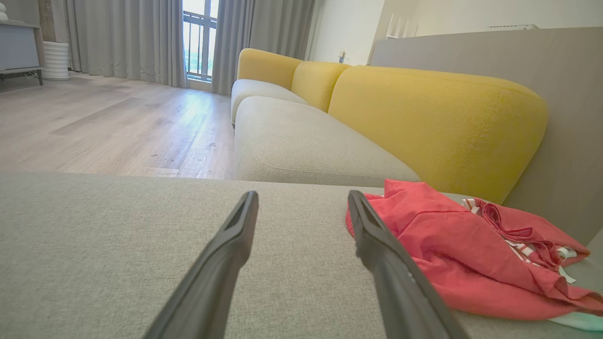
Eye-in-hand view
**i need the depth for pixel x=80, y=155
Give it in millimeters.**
around 1037 millimeters

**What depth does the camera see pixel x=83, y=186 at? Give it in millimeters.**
around 290 millimeters

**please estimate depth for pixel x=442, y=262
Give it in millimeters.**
around 239 millimeters

